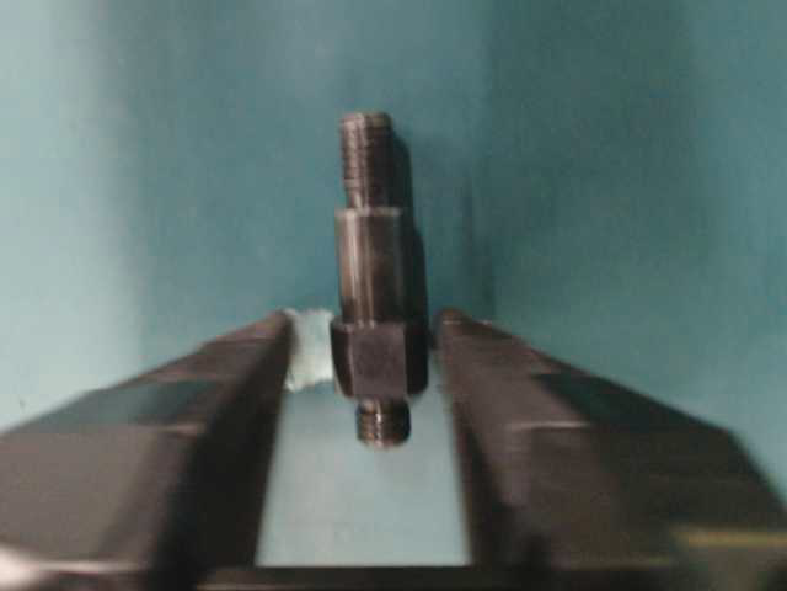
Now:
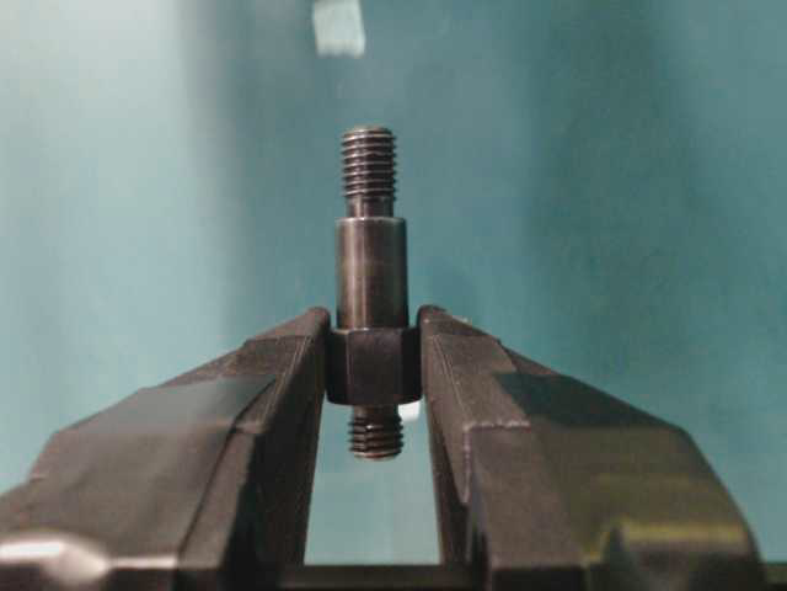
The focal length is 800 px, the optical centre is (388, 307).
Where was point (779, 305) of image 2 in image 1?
[761, 279]
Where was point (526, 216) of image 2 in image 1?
[482, 149]
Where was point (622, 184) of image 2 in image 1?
[604, 118]
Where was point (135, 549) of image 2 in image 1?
on the gripper
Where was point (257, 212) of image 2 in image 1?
[139, 116]
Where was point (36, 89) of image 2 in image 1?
out of view
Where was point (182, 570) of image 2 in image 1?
on the gripper
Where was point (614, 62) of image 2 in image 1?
out of view
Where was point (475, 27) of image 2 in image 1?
out of view
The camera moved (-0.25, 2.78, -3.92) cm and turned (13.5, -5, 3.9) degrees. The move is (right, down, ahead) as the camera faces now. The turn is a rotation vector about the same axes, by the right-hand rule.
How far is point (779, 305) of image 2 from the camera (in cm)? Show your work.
Same point in image 1: (761, 279)
Lens distortion: small
Corrected for the turn = (761, 279) rotated by (-13.5, 5, -3.9) degrees = (861, 443)
Disparity in y = 443 - 305 = 138 px
Pixels from centre = 443 - 307 = 136 px
Depth = (focal length * move down - pixels from centre * move ahead) / disparity = (800 * 2.78 - 136 * (-3.92)) / 138 = (2224 - (-533.12)) / 138 = 2757.12 / 138 = 20.0 cm
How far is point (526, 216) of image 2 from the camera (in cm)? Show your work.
Same point in image 1: (482, 149)
Lens distortion: small
Corrected for the turn = (482, 149) rotated by (-13.5, 5, -3.9) degrees = (547, 330)
Disparity in y = 330 - 216 = 114 px
Pixels from centre = 330 - 307 = 23 px
Depth = (focal length * move down - pixels from centre * move ahead) / disparity = (800 * 2.78 - 23 * (-3.92)) / 114 = (2224 - (-90.16)) / 114 = 2314.16 / 114 = 20.3 cm
